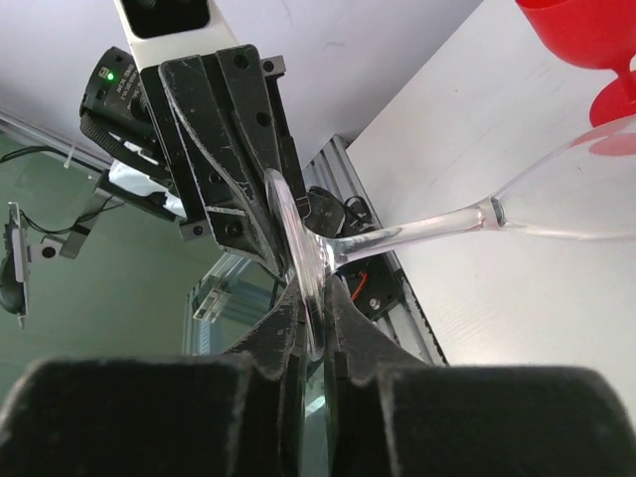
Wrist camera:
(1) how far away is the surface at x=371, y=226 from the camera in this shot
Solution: Depth: 56.5 centimeters.
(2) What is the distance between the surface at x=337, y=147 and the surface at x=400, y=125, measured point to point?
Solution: Straight line: 15.7 centimeters.
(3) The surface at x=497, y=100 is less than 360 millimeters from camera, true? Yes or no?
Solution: No.
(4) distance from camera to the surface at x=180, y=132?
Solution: The camera is 20.0 centimeters from the surface at x=180, y=132.
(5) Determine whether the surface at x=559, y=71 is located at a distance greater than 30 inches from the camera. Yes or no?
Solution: No.
